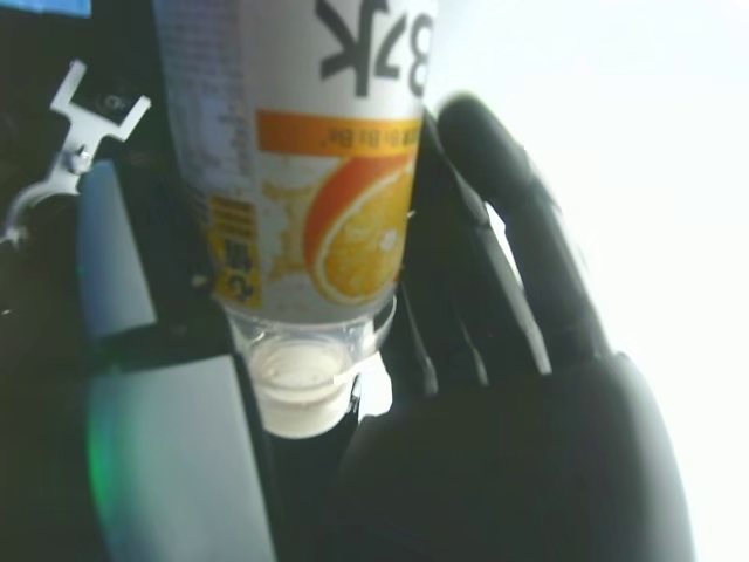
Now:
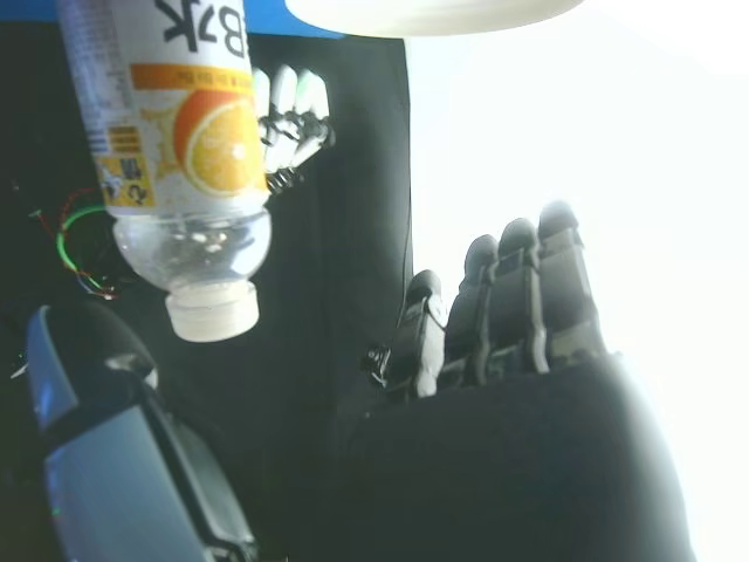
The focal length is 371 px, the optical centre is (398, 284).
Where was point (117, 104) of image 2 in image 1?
moved
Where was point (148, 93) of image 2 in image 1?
moved
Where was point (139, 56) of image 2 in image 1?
moved
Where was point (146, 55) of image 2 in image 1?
moved
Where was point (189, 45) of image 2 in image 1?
moved
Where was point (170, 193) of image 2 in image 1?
moved
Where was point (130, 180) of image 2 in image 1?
moved
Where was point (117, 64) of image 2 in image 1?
moved
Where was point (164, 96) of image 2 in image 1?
moved
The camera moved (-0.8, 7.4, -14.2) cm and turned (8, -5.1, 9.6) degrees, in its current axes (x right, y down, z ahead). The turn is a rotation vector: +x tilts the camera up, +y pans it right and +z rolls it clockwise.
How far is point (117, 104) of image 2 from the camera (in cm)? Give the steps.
In image 1: it moved, so can't triangulate
Depth ≈ 11.2 cm
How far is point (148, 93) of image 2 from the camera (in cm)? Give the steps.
In image 1: it moved, so can't triangulate
Depth ≈ 11.2 cm
